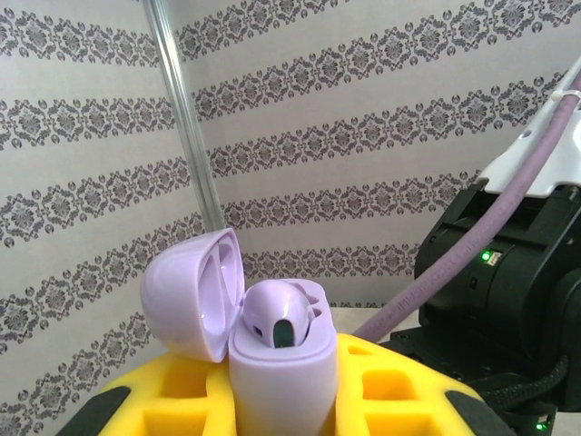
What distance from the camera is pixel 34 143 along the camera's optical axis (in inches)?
21.65

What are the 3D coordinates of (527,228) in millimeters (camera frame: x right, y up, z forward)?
(109, -3, 158)

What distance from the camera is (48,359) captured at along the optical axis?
53.9 centimetres

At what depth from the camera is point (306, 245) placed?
32.26 inches

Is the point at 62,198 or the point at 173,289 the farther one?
the point at 62,198

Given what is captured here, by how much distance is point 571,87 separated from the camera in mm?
191

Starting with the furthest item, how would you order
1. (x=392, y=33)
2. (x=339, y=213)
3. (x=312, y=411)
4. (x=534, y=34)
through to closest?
(x=339, y=213)
(x=392, y=33)
(x=534, y=34)
(x=312, y=411)

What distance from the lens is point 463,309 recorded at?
171 mm

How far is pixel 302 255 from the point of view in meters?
0.832

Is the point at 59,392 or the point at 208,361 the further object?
the point at 59,392

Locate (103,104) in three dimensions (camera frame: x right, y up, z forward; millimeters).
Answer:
(-339, 217, 661)

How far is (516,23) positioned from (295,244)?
56.8 centimetres

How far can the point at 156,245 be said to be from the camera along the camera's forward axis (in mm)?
747

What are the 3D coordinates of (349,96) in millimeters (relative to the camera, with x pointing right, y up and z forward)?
(123, 237, 679)

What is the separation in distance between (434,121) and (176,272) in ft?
2.178

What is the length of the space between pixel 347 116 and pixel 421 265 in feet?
1.795

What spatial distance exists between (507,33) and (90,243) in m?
0.765

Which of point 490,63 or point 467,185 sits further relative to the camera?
point 467,185

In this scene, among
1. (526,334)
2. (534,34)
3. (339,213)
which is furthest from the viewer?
(339,213)

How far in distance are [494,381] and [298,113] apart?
64.9 cm

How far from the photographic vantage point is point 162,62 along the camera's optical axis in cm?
79.1

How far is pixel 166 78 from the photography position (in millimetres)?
800

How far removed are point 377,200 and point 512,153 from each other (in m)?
0.529
